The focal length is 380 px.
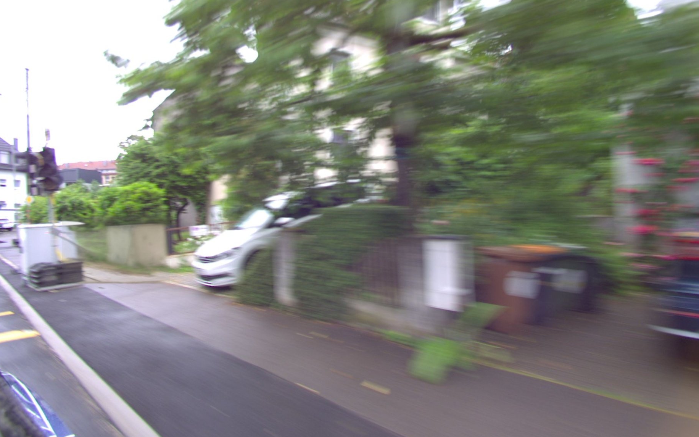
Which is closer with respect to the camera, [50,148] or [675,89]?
[675,89]

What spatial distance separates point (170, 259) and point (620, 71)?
390 inches

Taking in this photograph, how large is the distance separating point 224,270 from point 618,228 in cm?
743

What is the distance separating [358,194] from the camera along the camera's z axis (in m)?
7.82

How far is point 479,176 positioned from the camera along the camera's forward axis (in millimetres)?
8918

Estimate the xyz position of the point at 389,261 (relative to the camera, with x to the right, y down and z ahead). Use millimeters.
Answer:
(432, 444, 4111)

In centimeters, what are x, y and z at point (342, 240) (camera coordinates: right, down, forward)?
(-9, 25, 451)

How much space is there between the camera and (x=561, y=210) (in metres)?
6.75

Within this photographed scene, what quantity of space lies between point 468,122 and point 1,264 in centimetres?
1778

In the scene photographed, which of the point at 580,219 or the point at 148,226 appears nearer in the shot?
the point at 580,219

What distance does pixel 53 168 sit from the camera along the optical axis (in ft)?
25.8

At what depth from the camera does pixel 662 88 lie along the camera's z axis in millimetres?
4244

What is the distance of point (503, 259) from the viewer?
164 inches

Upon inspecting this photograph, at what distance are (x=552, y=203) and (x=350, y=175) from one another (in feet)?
12.4

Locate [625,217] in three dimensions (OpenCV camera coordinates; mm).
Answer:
(5182, -18, 7320)

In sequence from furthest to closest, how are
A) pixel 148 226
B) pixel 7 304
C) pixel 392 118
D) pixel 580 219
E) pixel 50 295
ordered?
1. pixel 148 226
2. pixel 50 295
3. pixel 7 304
4. pixel 580 219
5. pixel 392 118

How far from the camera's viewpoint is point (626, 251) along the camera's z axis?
606 centimetres

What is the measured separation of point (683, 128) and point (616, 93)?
2.26 m

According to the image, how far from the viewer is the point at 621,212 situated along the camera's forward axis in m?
7.65

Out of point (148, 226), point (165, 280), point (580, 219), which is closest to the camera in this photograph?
point (580, 219)

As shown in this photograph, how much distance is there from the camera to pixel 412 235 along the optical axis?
4.55m

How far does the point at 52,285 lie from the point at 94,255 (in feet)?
16.6

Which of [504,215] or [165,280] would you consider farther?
[165,280]
